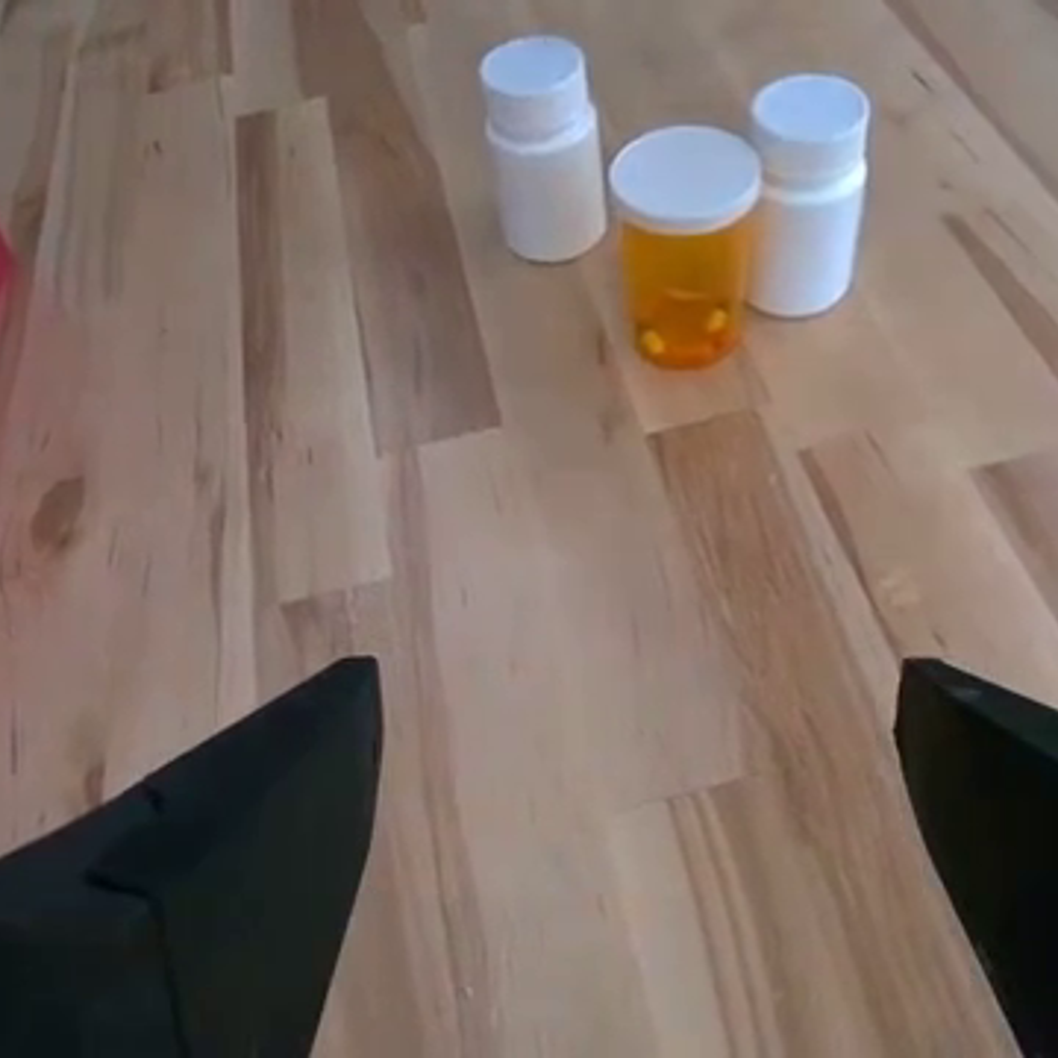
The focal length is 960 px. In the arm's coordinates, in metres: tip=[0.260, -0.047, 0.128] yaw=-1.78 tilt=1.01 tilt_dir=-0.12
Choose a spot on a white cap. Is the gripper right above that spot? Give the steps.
White cap: pixel (686, 174)
Spot straight below the gripper: (689, 974)
Offset right in the image ≈ 0.018 m
Offset up in the image ≈ 0.204 m
Image right, in the arm's axes = (cos(yaw), sin(yaw)) = (cos(-1.78), sin(-1.78)) = (-0.208, -0.978)
Image up, in the arm's axes = (-sin(yaw), cos(yaw)) = (0.978, -0.208)
Move = offset right × image right + offset up × image up = 0.018 × (-0.208, -0.978) + 0.204 × (0.978, -0.208) = (0.196, -0.060) m
Target = tip + move = (0.260, -0.047) + (0.196, -0.060) = (0.456, -0.107) m
Length of the move = √(0.196² + (-0.060)²) = 0.205 m
Lined up (within 0.02 m)? 0.205 ≥ 0.02, so no
